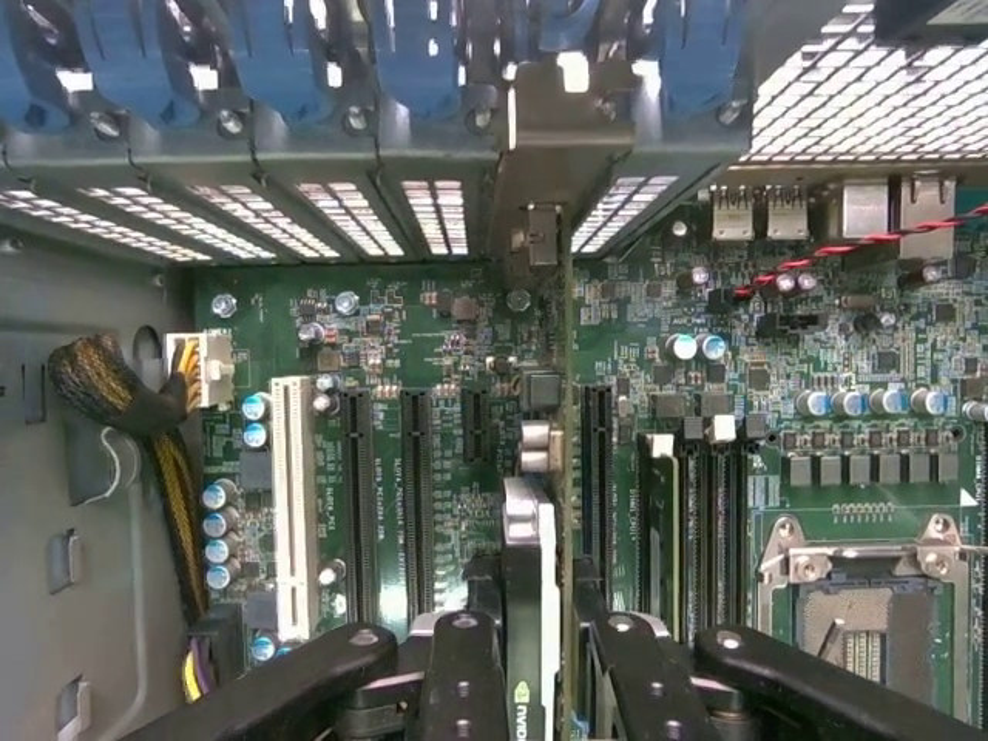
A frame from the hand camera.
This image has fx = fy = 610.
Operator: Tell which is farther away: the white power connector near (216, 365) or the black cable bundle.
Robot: the white power connector
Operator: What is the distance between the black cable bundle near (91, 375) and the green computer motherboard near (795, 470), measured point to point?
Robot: 0.21 m
